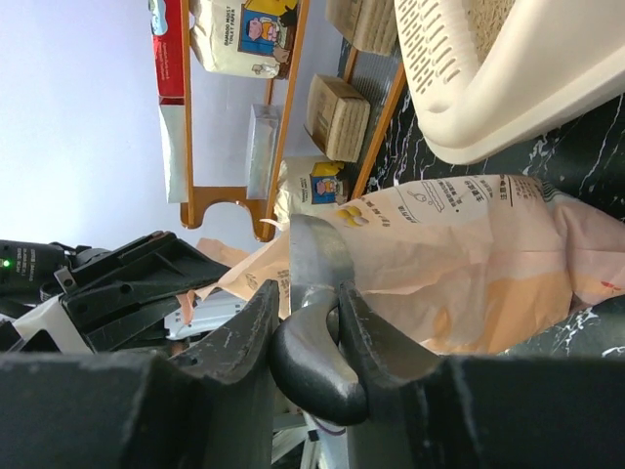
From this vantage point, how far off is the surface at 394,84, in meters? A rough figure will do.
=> 0.52 meters
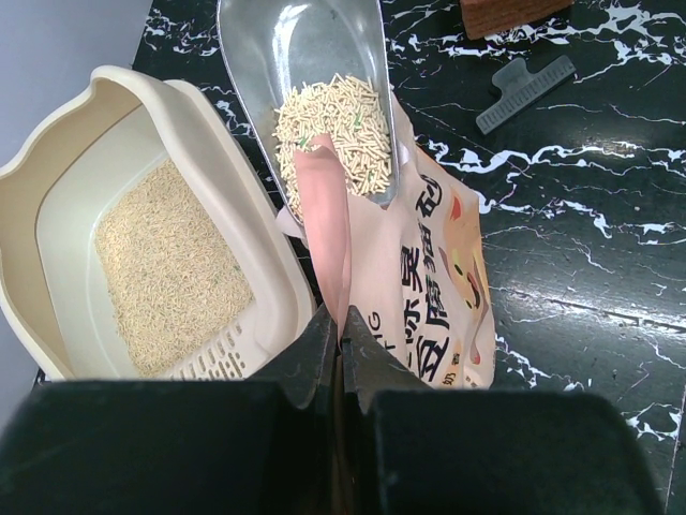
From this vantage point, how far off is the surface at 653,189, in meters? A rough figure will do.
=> 0.35 meters
